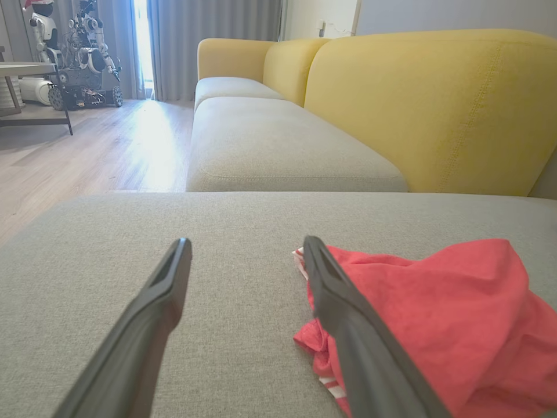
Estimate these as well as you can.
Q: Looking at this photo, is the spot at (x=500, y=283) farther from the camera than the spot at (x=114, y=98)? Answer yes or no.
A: No.
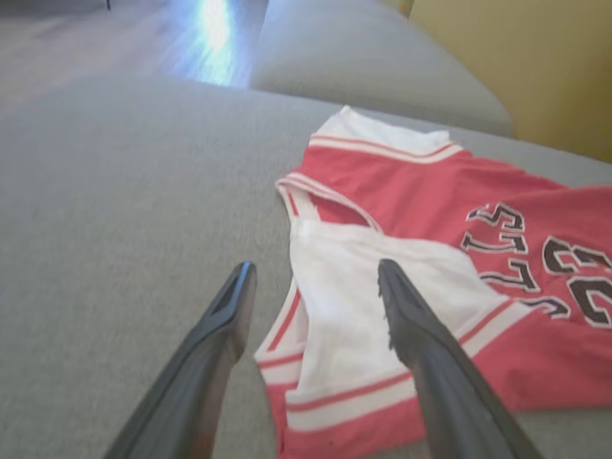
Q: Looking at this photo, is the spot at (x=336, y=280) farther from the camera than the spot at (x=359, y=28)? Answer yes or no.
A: No.
